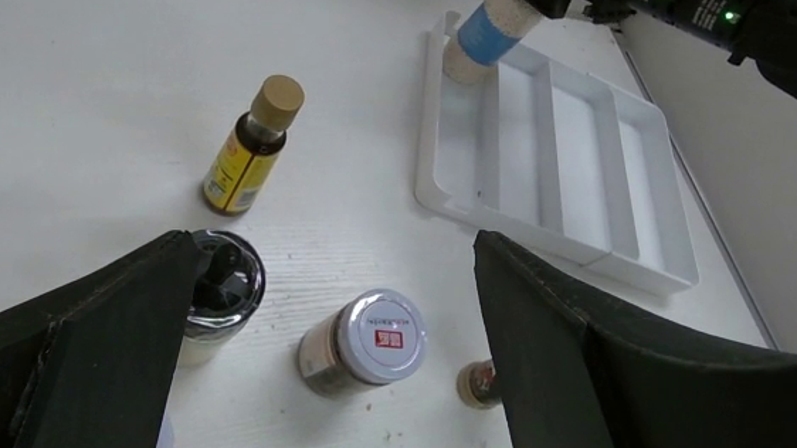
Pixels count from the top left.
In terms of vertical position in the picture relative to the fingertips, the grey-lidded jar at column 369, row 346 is further down.
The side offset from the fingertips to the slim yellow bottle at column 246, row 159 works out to 2.7 inches to the left.
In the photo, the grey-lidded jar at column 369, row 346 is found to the right of the gripper.
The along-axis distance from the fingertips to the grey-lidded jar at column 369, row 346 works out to 2.4 inches.
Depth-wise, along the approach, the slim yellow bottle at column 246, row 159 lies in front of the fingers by 6.8 inches.
